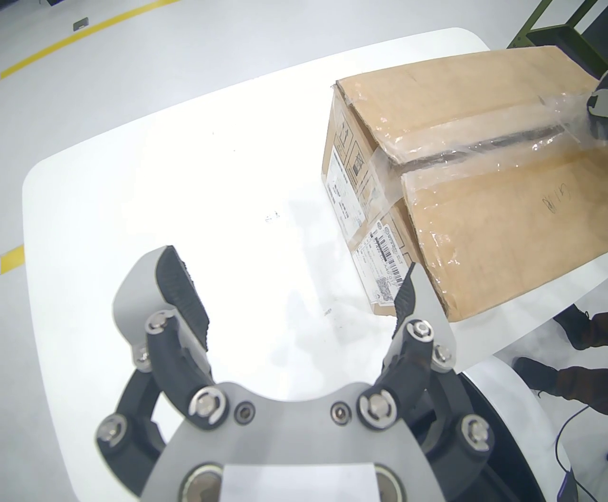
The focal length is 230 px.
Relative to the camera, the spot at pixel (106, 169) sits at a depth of 38.4cm.
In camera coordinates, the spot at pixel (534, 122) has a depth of 20.3cm.
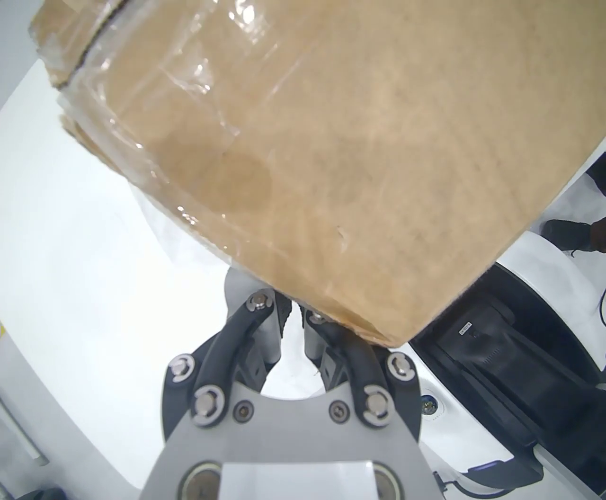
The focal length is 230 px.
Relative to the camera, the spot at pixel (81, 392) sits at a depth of 30.0cm.
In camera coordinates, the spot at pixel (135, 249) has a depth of 27.8cm.
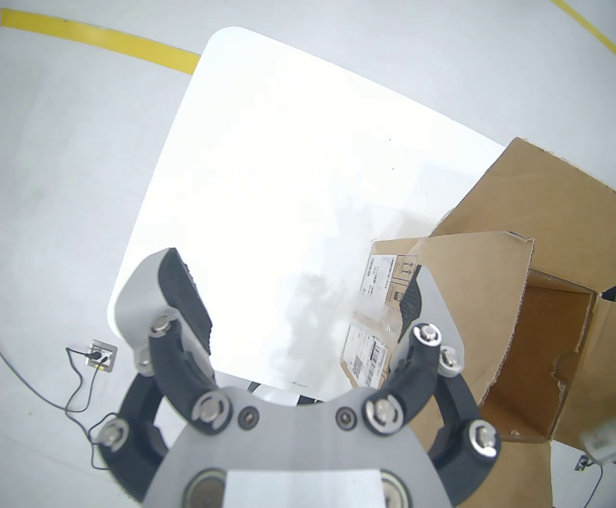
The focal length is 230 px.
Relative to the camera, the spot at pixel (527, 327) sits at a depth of 38.0cm.
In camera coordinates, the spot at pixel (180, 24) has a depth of 94.8cm.
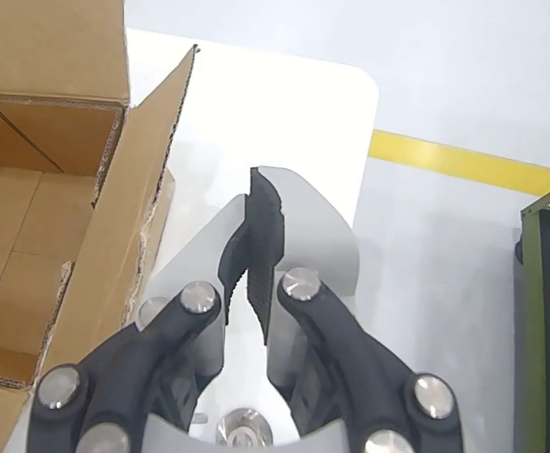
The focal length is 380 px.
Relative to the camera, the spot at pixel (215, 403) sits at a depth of 40.1cm.
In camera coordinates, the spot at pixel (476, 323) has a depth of 99.4cm.
